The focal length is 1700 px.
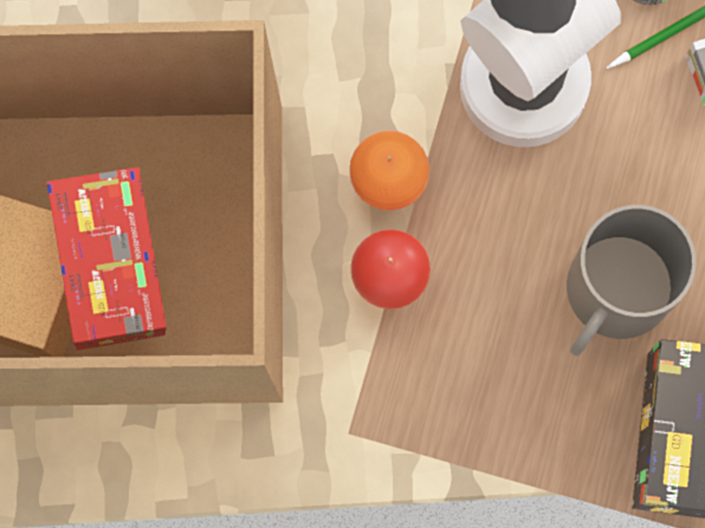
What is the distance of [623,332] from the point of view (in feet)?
4.61

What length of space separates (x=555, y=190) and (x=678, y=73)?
15.0 centimetres

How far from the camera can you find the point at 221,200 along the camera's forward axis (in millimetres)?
1466

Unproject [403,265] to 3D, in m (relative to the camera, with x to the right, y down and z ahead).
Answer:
(0.042, 0.001, 1.392)

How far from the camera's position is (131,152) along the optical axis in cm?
147.6

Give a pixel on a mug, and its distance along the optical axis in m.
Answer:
[629,273], 1.444 m

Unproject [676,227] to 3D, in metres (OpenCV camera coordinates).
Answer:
(0.255, -0.029, 1.350)

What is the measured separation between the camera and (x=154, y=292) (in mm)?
1307

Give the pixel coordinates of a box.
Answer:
(107,259)

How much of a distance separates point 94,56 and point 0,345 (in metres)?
0.28

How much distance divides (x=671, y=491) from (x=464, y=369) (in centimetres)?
20.4

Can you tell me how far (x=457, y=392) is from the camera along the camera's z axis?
56.32 inches

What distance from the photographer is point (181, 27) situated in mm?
1269

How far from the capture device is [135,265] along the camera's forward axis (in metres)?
1.31

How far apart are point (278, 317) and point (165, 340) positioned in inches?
4.48

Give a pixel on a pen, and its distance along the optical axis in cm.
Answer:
[671, 30], 148.1 cm

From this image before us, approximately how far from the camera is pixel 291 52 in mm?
1494
